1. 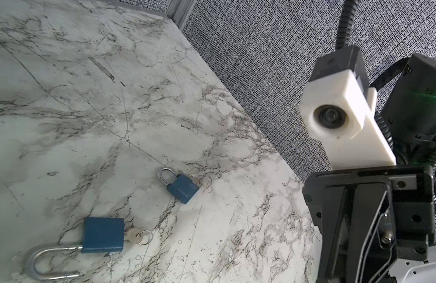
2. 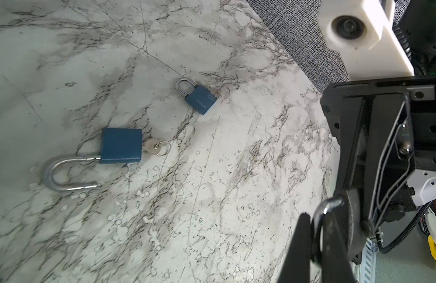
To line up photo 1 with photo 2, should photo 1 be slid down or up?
up
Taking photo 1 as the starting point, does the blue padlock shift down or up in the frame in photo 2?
up
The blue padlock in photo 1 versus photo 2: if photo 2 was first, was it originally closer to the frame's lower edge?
no
